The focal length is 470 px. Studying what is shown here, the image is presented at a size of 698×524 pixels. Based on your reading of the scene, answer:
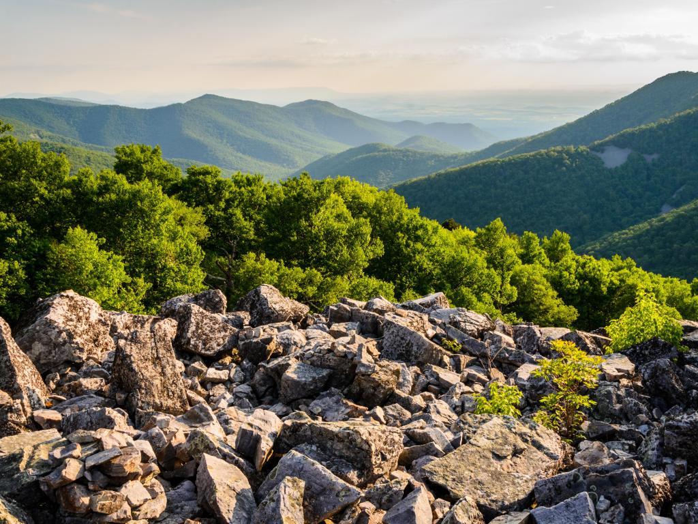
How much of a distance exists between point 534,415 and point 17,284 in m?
33.7

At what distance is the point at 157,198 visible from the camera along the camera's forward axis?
38312 millimetres

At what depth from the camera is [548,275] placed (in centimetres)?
6128

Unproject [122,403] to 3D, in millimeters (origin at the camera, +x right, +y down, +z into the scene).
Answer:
(-5637, 3518, 11758)

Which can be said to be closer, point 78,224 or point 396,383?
point 396,383

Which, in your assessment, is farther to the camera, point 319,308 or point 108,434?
point 319,308

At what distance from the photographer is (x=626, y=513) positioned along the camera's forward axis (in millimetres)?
8422

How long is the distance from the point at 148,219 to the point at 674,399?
35.5 metres

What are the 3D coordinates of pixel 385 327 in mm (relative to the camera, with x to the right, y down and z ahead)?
(1297, 2339, 16812)

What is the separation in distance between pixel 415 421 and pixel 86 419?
7532 mm

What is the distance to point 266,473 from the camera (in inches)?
378

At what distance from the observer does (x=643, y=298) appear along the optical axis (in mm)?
17500

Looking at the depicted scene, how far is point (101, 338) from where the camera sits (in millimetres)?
15133

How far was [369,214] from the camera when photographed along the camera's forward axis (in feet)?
164

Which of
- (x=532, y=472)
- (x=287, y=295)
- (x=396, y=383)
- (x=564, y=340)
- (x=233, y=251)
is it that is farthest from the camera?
(x=233, y=251)

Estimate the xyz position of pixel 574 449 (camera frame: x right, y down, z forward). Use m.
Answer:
(5.47, 4.56, 11.48)

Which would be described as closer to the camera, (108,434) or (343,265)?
(108,434)

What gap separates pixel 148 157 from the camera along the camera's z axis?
168ft

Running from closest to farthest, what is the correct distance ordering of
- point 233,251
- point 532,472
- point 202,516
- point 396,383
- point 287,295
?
point 202,516, point 532,472, point 396,383, point 287,295, point 233,251

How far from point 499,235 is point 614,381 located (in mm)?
47603

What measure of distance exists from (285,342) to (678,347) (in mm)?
13164

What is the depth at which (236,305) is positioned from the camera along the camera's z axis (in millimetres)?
19500

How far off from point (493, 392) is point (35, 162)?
4165 cm
